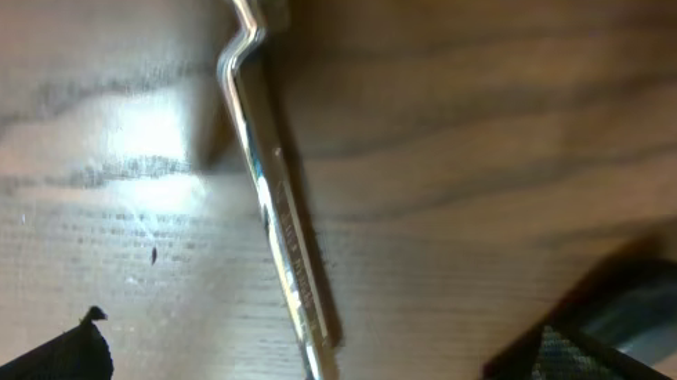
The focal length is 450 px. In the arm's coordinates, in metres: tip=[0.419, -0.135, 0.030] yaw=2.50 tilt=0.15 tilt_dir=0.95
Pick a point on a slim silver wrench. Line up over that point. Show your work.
Slim silver wrench: at (283, 241)
Spot straight below the gripper: (319, 239)
Offset right in the image ≈ -0.009 m
Offset up in the image ≈ 0.004 m
Image right, in the arm's axes = (cos(yaw), sin(yaw)) = (cos(2.50), sin(2.50)) = (-0.801, 0.598)
Image up, in the arm's axes = (-sin(yaw), cos(yaw)) = (-0.598, -0.801)
Move = offset right × image right + offset up × image up = -0.009 × (-0.801, 0.598) + 0.004 × (-0.598, -0.801) = (0.005, -0.009) m
Target = tip + move = (0.419, -0.135) + (0.005, -0.009) = (0.424, -0.144) m
Length of the move = √(0.005² + (-0.009)²) = 0.010 m
Lined up to begin with (within 0.02 m)? 0.010 < 0.02, so yes
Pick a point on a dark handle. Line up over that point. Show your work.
Dark handle: at (634, 311)
Spot straight below the gripper: (319, 239)
Offset right in the image ≈ 0.087 m
Offset up in the image ≈ -0.013 m
Image right, in the arm's axes = (cos(yaw), sin(yaw)) = (cos(2.50), sin(2.50)) = (-0.801, 0.598)
Image up, in the arm's axes = (-sin(yaw), cos(yaw)) = (-0.598, -0.801)
Move = offset right × image right + offset up × image up = 0.087 × (-0.801, 0.598) + (-0.013) × (-0.598, -0.801) = (-0.062, 0.062) m
Target = tip + move = (0.419, -0.135) + (-0.062, 0.062) = (0.357, -0.073) m
Length of the move = √((-0.062)² + 0.062²) = 0.088 m
Lined up to begin with (within 0.02 m)? 0.088 ≥ 0.02, so no
